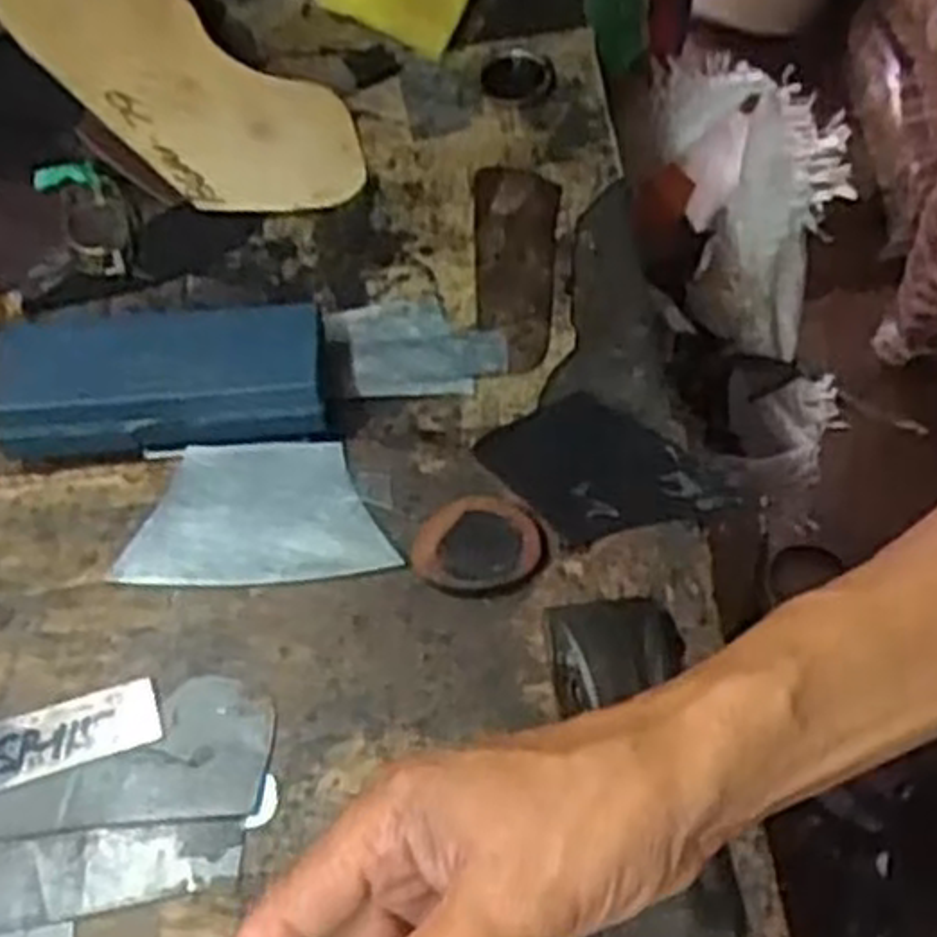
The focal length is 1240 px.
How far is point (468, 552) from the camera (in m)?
0.551
